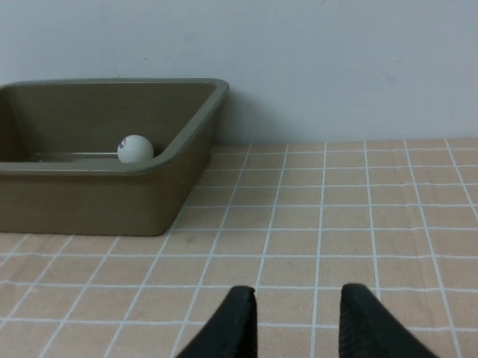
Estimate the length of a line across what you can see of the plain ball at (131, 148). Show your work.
Real size ≈ 3.9 cm
Edges: (117, 148), (152, 148)
Size in pixels = 152 − 117 = 35 px
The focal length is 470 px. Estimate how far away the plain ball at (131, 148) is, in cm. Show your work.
Depth = focal length × real size / size in pixels = 470 × 3.9 / 35 = 52.4 cm
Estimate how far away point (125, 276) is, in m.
0.40
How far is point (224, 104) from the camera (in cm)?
59.4
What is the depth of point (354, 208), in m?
0.47
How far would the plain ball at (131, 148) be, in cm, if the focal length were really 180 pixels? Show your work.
Depth = focal length × real size / size in pixels = 180 × 3.9 / 35 = 20.1 cm
